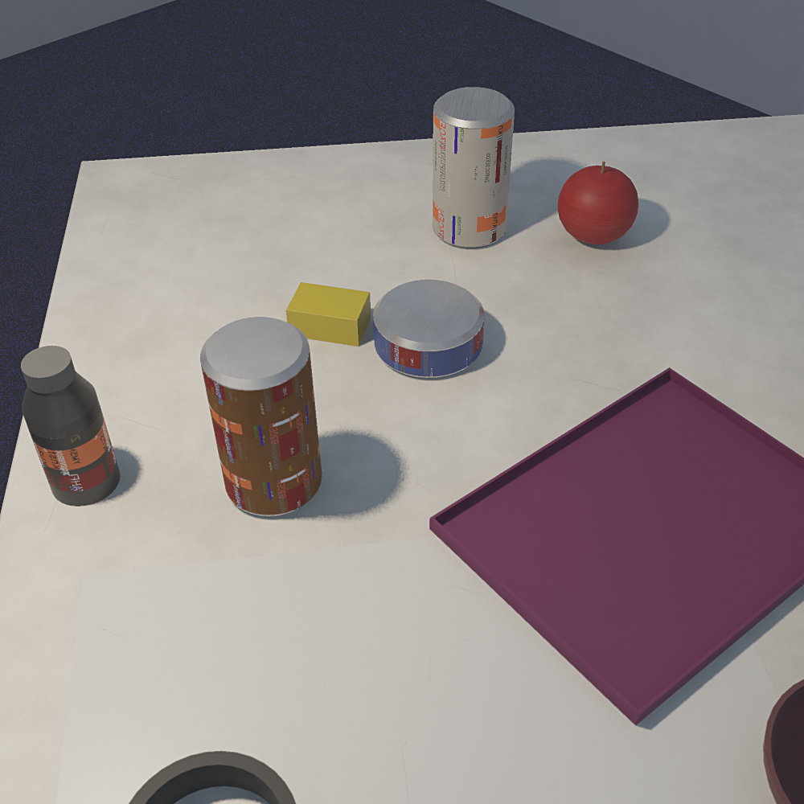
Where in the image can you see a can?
(428, 328)

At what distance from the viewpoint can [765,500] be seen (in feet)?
2.238

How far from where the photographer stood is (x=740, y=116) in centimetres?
292.4

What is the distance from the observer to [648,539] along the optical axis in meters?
0.660

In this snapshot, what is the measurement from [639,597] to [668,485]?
0.098 m

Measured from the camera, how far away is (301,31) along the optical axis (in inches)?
132.56

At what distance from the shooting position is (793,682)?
23.12 inches

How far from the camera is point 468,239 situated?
2.916 feet

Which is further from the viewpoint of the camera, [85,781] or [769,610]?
[769,610]

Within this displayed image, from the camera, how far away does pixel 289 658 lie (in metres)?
0.603

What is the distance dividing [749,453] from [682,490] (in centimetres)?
6.3

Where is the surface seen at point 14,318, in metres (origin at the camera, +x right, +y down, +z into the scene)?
(-0.866, -0.186, 2.301)

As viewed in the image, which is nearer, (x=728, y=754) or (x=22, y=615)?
(x=728, y=754)

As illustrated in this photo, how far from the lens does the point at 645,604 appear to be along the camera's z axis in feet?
2.046

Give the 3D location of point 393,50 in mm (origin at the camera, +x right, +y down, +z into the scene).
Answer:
(-27, -1115, 3259)

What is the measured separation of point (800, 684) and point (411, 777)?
211 millimetres

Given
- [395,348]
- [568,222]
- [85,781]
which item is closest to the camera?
[85,781]

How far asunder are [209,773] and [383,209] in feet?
1.834
